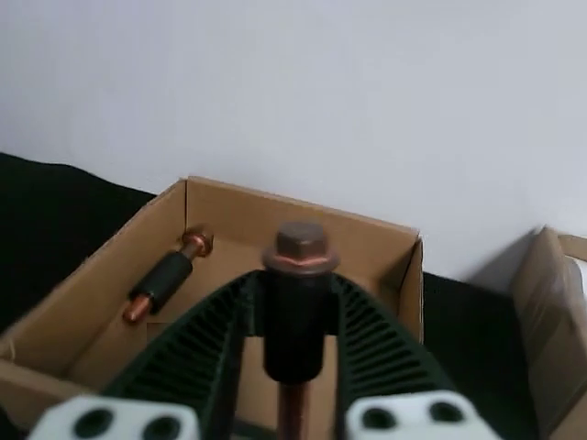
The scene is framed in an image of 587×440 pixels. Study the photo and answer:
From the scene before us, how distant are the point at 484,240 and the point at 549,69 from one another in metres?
0.12

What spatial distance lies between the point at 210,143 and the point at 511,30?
0.678 feet

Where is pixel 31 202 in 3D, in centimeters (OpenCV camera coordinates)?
(-19.9, -1.0, 32.4)

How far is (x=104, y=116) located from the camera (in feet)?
1.08

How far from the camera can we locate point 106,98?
0.32 meters

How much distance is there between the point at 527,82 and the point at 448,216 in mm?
96

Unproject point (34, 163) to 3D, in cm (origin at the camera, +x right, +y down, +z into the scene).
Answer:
(-21.9, -4.4, 36.0)

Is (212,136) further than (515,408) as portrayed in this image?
Yes

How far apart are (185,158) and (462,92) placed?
202 mm

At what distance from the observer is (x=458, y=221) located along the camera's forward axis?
0.952 ft

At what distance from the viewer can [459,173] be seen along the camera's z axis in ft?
0.90

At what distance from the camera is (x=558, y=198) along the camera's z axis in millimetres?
265

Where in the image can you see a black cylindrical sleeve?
[295,335]

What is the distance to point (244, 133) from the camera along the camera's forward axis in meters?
0.30

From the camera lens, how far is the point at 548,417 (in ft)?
0.68

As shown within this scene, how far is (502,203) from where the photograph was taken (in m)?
0.28

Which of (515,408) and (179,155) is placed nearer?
(515,408)
